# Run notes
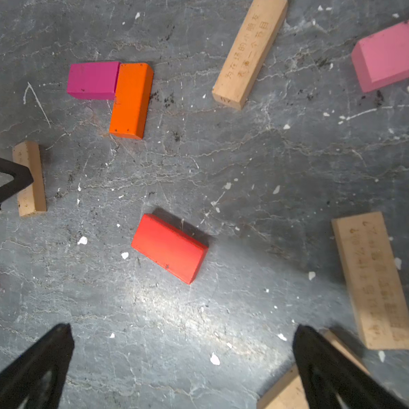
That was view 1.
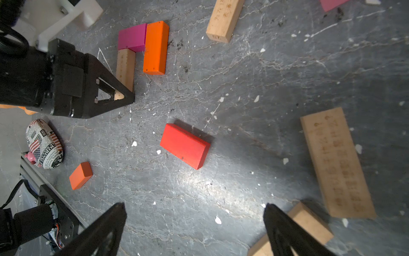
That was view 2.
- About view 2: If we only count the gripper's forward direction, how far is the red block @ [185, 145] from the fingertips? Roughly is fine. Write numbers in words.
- eight centimetres
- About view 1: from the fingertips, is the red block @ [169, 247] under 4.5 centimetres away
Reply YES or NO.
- NO
